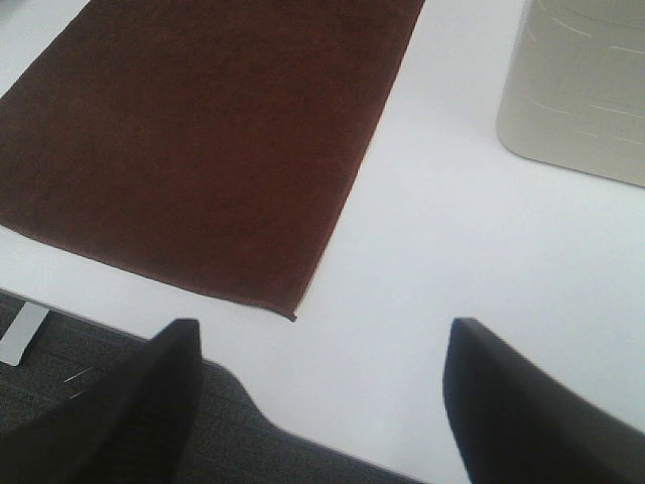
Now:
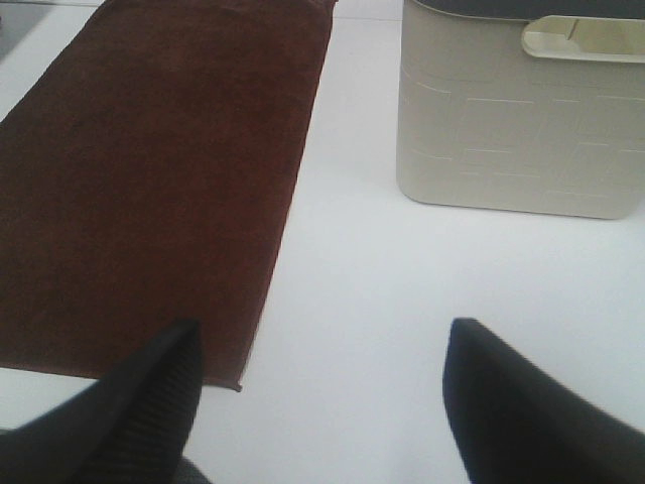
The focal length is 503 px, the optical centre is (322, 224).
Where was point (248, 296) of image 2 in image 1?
[315, 227]
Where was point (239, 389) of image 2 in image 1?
[293, 319]
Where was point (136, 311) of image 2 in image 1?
[203, 221]
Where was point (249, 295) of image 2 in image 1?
[316, 226]
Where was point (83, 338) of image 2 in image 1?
[150, 239]
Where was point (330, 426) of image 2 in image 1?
[379, 373]
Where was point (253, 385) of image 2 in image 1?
[307, 318]
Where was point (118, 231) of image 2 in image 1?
[194, 136]
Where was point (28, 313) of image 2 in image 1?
[101, 204]
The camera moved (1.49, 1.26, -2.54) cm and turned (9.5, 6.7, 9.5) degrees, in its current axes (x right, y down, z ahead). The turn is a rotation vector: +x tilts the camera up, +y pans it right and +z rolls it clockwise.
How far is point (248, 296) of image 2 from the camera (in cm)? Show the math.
Same point in image 1: (315, 227)
Lens distortion: small
Without the rotation = (315, 227) rotated by (-9.5, -6.7, -9.5) degrees = (263, 317)
Shift in y = 317 - 296 = 21 px
Pixels from centre = 317 - 224 = 93 px
Depth = (focal length * move down - pixels from centre * move ahead) / shift = (503 * 1.26 - 93 * (-2.54)) / 21 = (633.78 - (-236.22)) / 21 = 870 / 21 = 41.4 cm
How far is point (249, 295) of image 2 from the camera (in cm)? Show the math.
Same point in image 1: (316, 226)
Lens distortion: small
Without the rotation = (316, 226) rotated by (-9.5, -6.7, -9.5) degrees = (264, 316)
Shift in y = 316 - 295 = 21 px
Pixels from centre = 316 - 224 = 92 px
Depth = (focal length * move down - pixels from centre * move ahead) / shift = (503 * 1.26 - 92 * (-2.54)) / 21 = (633.78 - (-233.68)) / 21 = 867.46 / 21 = 41.3 cm
